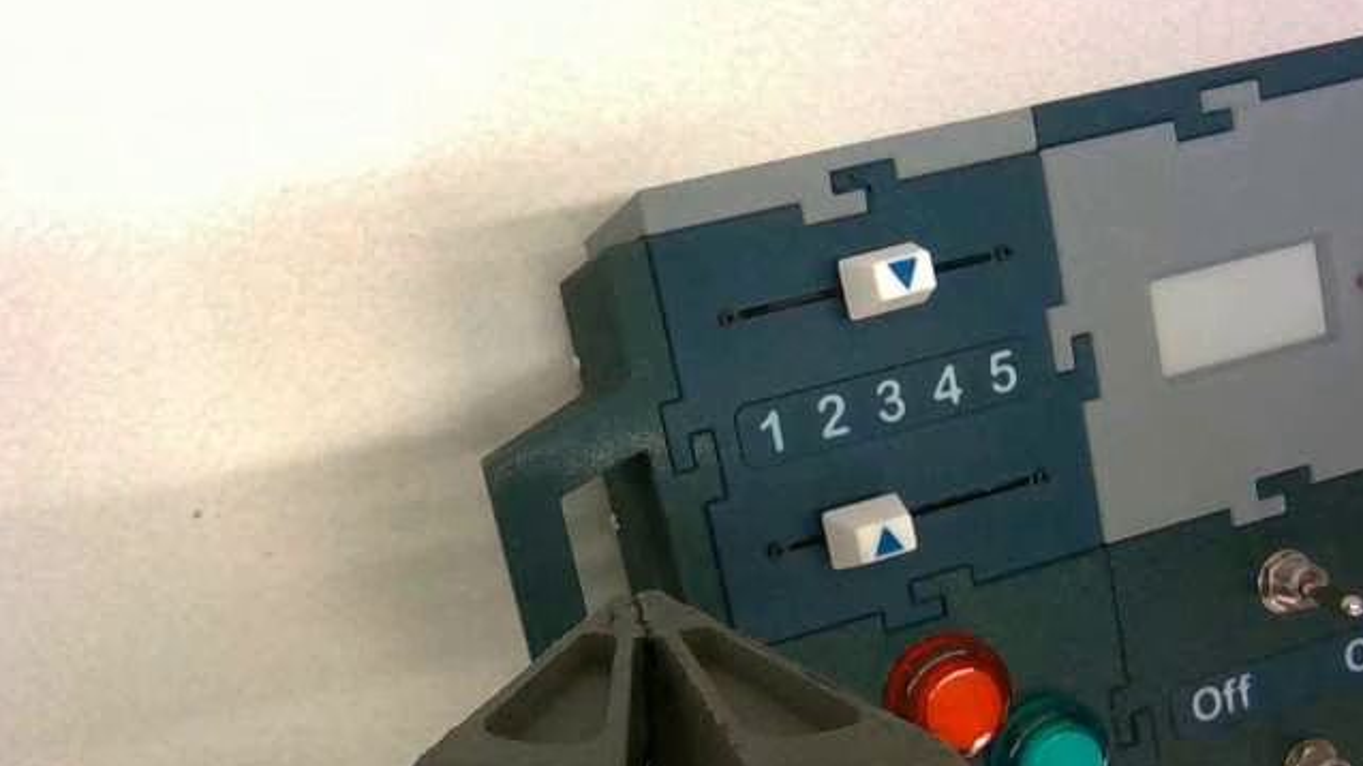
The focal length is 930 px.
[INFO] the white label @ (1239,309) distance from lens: 0.237 m.
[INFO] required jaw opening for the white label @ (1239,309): 0.026 m.
